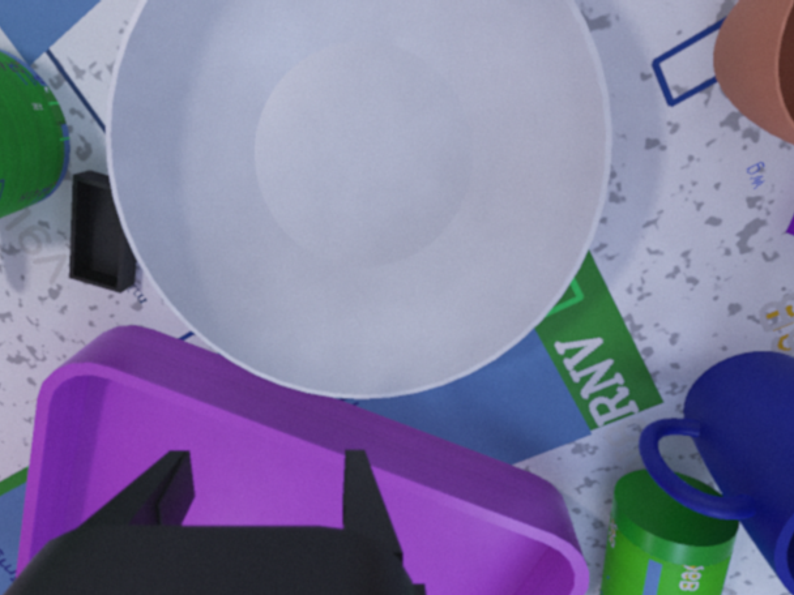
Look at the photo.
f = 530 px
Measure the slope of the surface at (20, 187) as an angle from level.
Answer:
Approximately 88 deg
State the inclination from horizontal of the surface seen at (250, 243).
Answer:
Approximately 37 deg
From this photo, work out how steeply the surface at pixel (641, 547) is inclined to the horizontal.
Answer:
Approximately 48 deg
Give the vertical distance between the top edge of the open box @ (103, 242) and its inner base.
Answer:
Approximately 1.5 cm
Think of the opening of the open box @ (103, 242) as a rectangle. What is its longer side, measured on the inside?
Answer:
Approximately 6.1 cm
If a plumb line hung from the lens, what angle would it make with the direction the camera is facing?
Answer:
Approximately 22 deg
